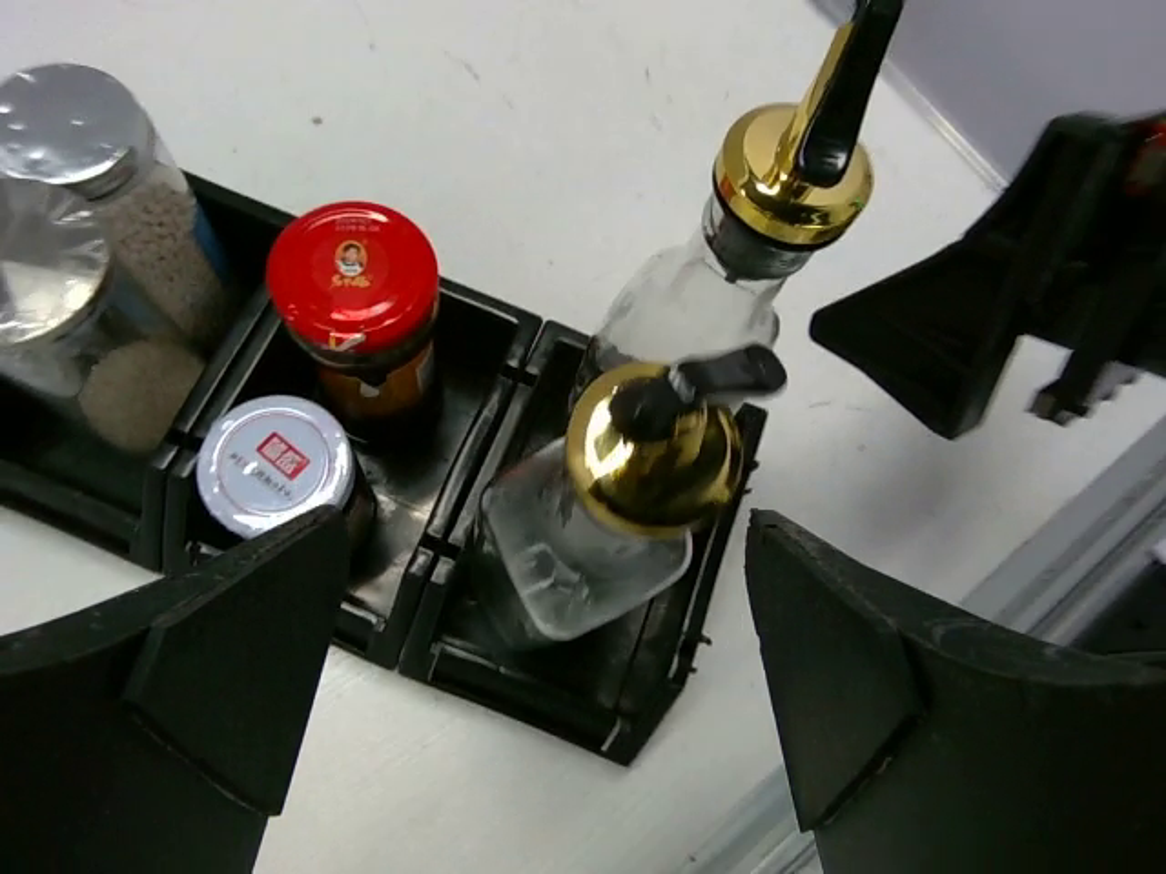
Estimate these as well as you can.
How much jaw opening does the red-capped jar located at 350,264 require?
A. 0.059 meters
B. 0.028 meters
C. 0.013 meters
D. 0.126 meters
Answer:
A. 0.059 meters
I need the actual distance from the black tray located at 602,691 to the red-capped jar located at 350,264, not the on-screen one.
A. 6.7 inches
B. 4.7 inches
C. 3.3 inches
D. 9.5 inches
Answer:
D. 9.5 inches
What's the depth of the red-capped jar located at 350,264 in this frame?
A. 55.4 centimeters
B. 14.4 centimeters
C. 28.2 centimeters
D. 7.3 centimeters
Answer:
C. 28.2 centimeters
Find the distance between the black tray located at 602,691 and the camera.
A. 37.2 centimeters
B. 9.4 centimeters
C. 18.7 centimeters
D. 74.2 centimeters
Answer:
A. 37.2 centimeters
